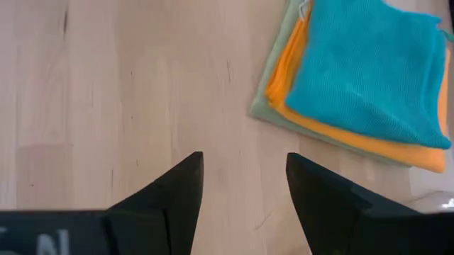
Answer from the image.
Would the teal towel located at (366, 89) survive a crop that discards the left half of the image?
yes
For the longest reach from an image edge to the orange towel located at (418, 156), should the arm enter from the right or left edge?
left
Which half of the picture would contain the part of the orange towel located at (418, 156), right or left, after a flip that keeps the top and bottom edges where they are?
left
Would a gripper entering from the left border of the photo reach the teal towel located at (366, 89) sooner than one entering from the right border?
no
